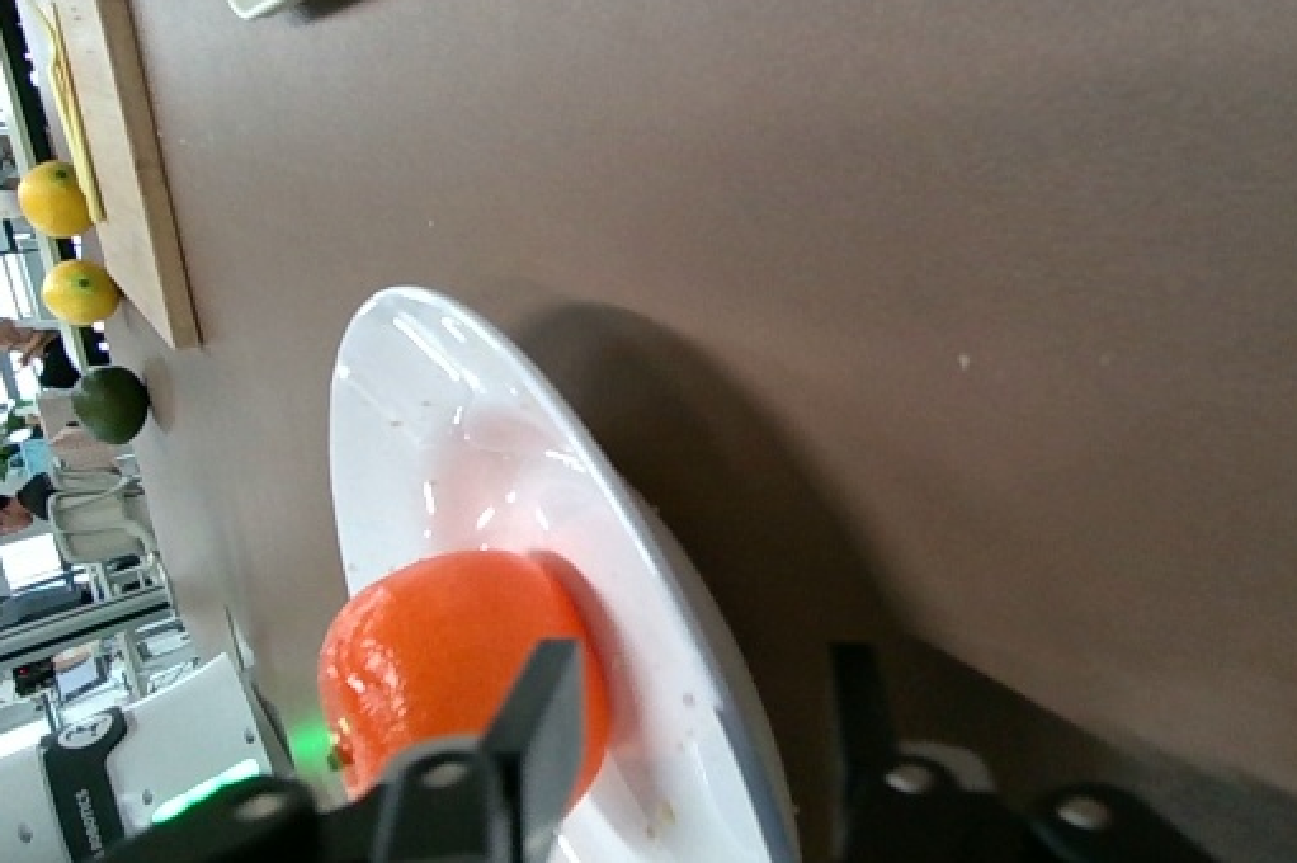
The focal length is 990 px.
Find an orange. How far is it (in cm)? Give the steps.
Location: (49, 196)
Opposite edges: (38, 167), (66, 237)
Size in the image = √((66 - 38)² + (237 - 167)²) = 75 px
Physical size ≈ 7.0 cm
Distance from the camera = focal length × physical size / size in the image = 990 × 7.0 / 75 = 92.4 cm
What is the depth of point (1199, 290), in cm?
10.9
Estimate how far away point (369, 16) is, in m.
0.28
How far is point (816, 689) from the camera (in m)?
0.18
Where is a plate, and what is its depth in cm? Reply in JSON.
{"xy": [455, 450], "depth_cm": 25.6}
